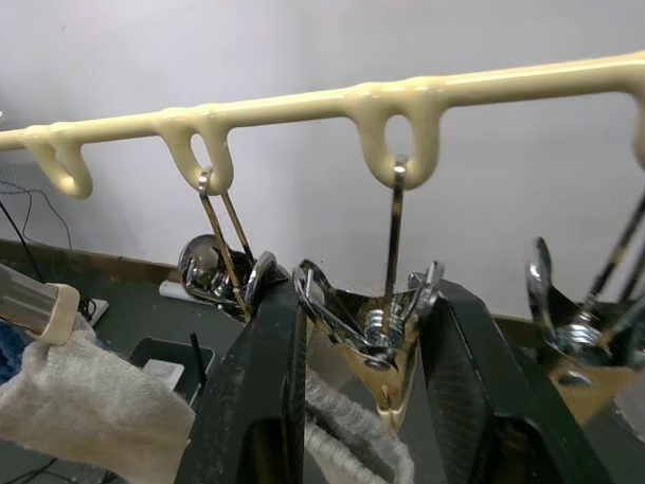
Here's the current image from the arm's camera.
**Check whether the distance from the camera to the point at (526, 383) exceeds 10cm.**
No.

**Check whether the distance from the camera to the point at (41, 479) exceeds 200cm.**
No.

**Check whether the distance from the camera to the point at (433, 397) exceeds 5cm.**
Yes.

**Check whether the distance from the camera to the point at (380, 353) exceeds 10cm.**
No.

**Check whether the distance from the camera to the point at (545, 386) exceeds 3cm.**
Yes.

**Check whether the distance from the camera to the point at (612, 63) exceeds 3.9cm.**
Yes.

